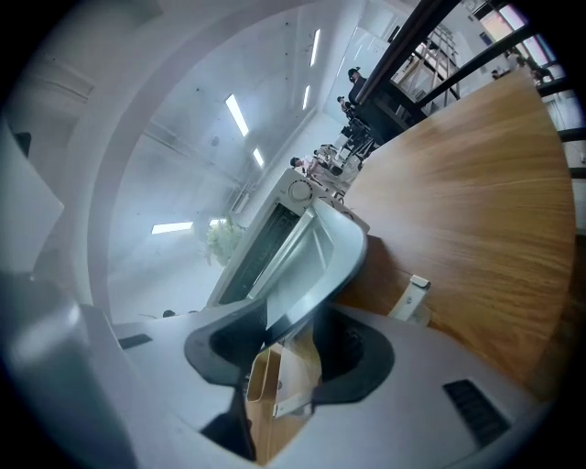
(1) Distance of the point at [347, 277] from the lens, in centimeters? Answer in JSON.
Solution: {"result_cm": 7.2}
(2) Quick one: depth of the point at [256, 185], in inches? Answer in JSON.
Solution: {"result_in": 209.8}
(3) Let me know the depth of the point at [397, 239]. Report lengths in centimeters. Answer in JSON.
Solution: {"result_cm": 24.8}
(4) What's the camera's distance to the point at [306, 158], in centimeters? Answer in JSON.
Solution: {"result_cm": 270.8}
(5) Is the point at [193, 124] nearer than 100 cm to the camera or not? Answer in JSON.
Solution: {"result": false}
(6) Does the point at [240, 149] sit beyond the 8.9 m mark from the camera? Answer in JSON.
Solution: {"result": false}
